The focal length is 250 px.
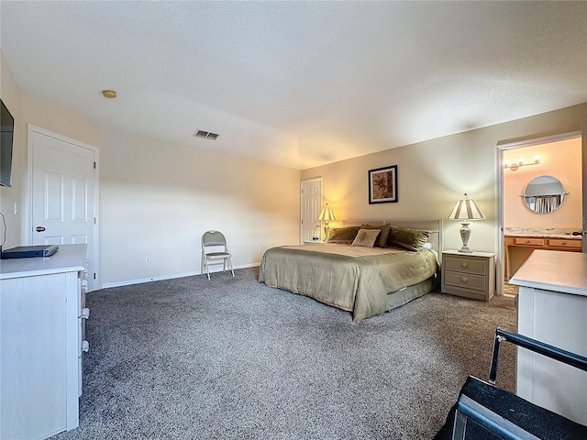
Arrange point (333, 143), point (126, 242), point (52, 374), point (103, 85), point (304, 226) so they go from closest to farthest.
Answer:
point (52, 374) < point (103, 85) < point (126, 242) < point (333, 143) < point (304, 226)

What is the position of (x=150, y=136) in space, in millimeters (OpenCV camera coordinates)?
(-2357, -1387, 4129)

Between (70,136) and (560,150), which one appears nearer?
(70,136)

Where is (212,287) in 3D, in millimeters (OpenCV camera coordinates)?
(-1242, 1031, 3822)

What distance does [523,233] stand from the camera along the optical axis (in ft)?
14.2

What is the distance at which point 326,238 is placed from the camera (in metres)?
4.93

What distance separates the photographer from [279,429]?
122 cm

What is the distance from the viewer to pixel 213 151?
4.92 m

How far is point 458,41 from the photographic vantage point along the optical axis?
7.13 ft

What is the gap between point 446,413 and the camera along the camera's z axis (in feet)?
4.30

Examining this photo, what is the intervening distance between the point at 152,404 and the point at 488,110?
4.48 metres

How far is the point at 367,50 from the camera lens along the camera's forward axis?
7.61 ft

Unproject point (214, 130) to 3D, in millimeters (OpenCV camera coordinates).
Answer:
(-1347, -1518, 4242)

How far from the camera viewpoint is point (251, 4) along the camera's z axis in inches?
72.9

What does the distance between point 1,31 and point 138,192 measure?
233 centimetres

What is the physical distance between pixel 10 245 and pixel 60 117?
177 cm

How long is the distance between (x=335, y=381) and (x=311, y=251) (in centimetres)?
190

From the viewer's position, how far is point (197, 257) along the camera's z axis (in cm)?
473

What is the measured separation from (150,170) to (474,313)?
16.4 ft

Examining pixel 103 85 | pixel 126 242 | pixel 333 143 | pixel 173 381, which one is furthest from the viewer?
pixel 333 143

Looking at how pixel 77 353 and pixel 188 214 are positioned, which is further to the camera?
pixel 188 214

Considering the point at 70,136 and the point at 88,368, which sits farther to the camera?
the point at 70,136

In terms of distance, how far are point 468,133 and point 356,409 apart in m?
3.96
